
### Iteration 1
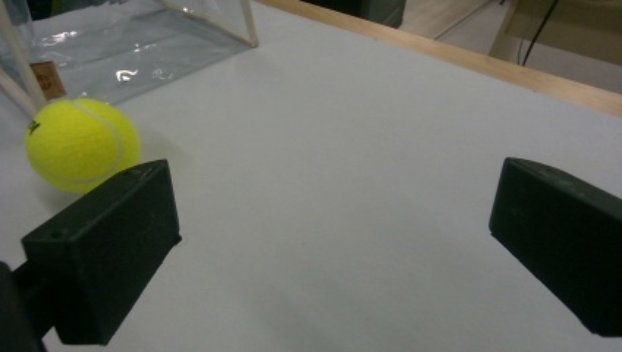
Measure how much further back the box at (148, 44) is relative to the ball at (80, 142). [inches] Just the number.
9
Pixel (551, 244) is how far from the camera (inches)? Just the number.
3
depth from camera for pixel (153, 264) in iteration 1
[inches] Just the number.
3

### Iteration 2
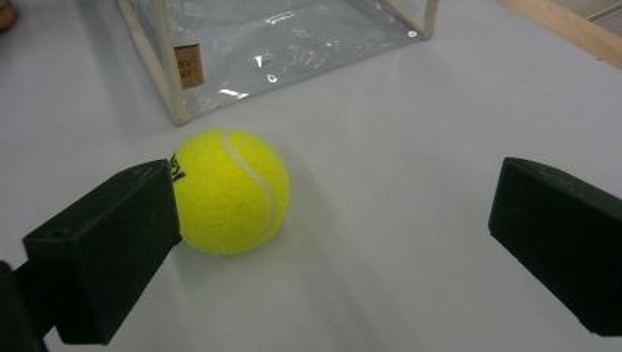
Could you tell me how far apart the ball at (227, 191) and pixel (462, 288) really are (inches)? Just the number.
6

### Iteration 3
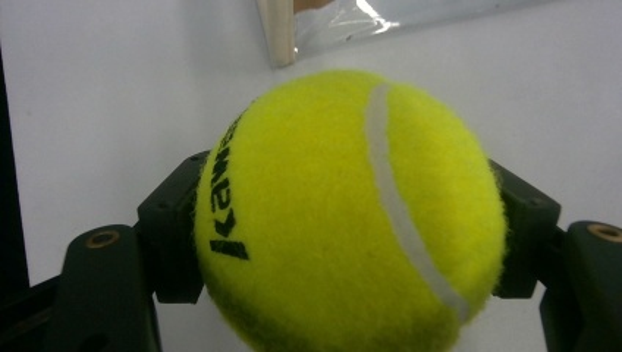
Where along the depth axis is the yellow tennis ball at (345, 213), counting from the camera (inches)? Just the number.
2
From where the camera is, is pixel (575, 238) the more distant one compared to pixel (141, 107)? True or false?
False.
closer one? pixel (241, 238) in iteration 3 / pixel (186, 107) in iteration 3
pixel (241, 238) in iteration 3
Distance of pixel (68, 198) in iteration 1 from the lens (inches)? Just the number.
9
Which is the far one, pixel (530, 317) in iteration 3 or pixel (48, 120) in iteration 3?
pixel (48, 120) in iteration 3
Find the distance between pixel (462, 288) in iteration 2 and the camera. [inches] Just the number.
7
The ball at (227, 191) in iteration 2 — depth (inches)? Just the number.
6
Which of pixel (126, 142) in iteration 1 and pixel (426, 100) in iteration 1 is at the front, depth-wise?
pixel (126, 142) in iteration 1
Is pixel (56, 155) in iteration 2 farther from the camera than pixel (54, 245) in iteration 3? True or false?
True.
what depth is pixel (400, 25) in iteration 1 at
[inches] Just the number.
83
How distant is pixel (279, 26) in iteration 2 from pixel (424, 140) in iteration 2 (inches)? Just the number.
7
